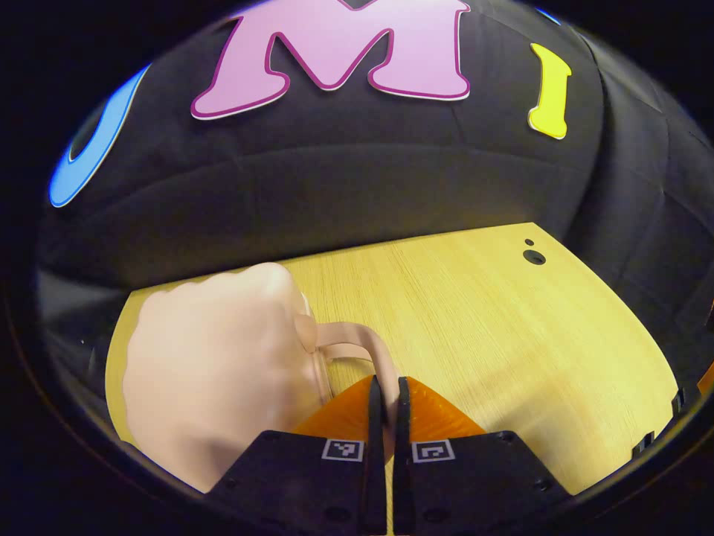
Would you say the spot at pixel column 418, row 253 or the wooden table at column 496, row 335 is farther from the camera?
spot at pixel column 418, row 253
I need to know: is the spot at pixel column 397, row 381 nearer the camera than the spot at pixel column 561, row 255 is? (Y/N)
Y
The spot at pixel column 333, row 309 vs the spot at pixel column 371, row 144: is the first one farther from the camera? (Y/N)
Y
